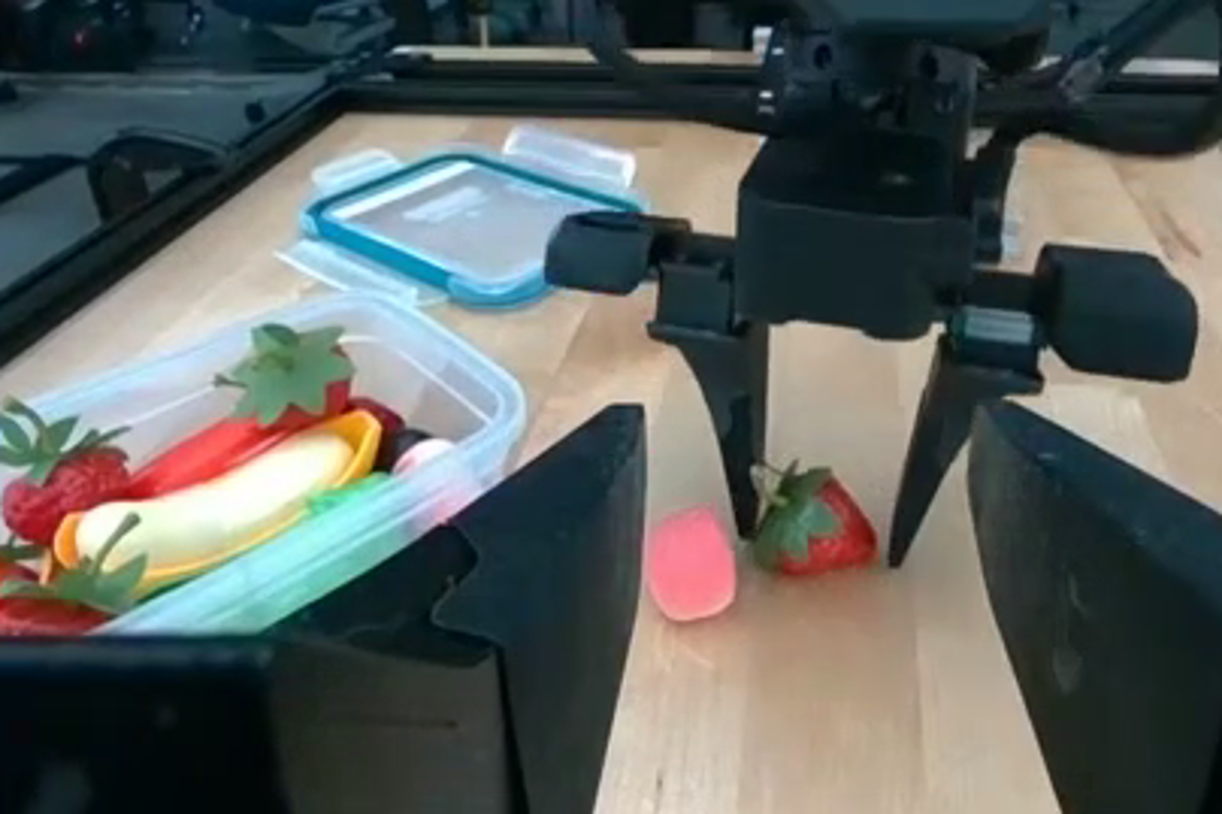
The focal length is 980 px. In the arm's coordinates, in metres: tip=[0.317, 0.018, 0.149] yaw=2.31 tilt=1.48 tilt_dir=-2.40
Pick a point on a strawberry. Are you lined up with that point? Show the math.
Strawberry: pixel (809, 521)
Where the gripper would land, going straight down: below the picture
Gap right in the picture ≈ 0.017 m
Gap up in the picture ≈ 0.146 m
Picture right, in the arm's axes = (cos(yaw), sin(yaw)) = (cos(2.31), sin(2.31)) = (-0.674, 0.739)
Picture up, in the arm's axes = (-sin(yaw), cos(yaw)) = (-0.739, -0.674)
Move = gap right * picture right + gap up * picture up = 0.017 * (-0.674, 0.739) + 0.146 * (-0.739, -0.674) = (-0.119, -0.086) m
Goal = tip + move = (0.317, 0.018) + (-0.119, -0.086) = (0.198, -0.068) m
Length of the move = sqrt((-0.119)^2 + (-0.086)^2) = 0.147 m
Lined up (within 0.02 m)? 0.147 >= 0.02, so no
